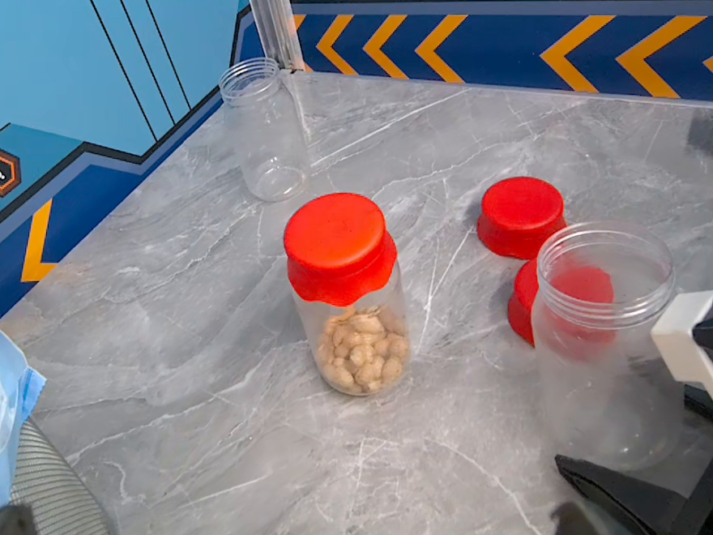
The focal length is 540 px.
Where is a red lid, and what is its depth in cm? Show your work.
Position in the image: (340, 247)
Edges: (317, 198), (357, 299)
Size in pixels = sqrt((357 - 317)**2 + (299 - 198)**2) = 109 px
Real size ~ 6.9 cm
Distance = focal length * real size / size in pixels = 540 * 6.9 / 109 = 34.2 cm
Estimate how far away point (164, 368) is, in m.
0.468
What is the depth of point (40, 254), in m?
0.616
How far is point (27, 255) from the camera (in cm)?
60.2
